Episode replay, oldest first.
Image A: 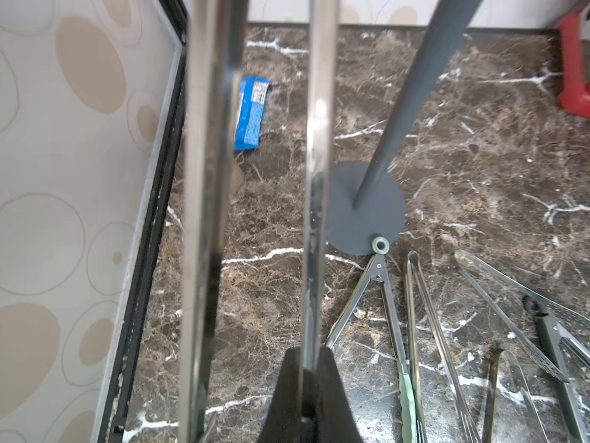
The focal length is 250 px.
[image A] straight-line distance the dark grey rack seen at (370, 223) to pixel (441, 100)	24 cm
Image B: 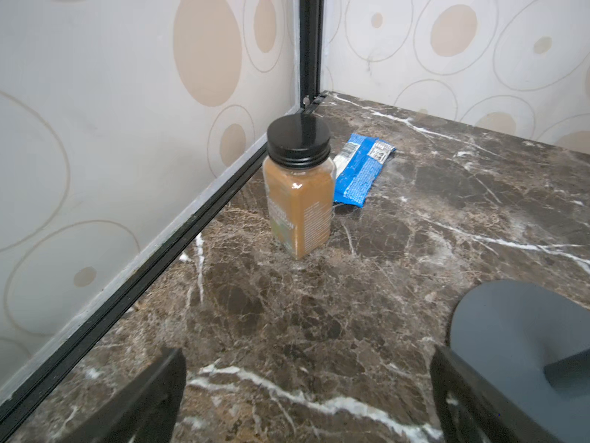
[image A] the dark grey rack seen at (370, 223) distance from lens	36 cm
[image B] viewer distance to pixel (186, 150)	29 cm
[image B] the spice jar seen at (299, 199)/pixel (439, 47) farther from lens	Pixel (439, 47)
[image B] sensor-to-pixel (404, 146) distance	33 cm
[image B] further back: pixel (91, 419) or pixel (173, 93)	Pixel (173, 93)
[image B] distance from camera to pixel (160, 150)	26 cm
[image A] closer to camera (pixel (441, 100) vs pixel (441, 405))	Pixel (441, 405)
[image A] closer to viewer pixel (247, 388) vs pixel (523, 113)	Pixel (247, 388)
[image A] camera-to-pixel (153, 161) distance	46 cm
